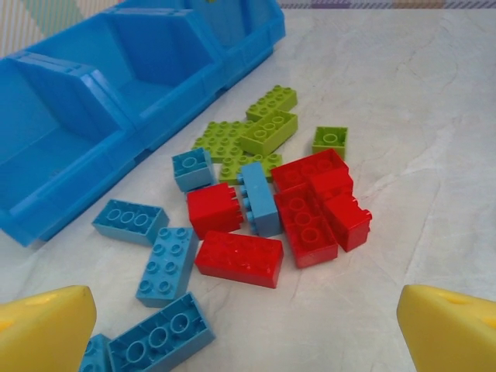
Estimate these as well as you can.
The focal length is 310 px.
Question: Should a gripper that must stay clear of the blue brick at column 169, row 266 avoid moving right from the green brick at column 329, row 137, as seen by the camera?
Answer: No

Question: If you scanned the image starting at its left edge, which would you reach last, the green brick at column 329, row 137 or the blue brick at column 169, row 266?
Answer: The green brick

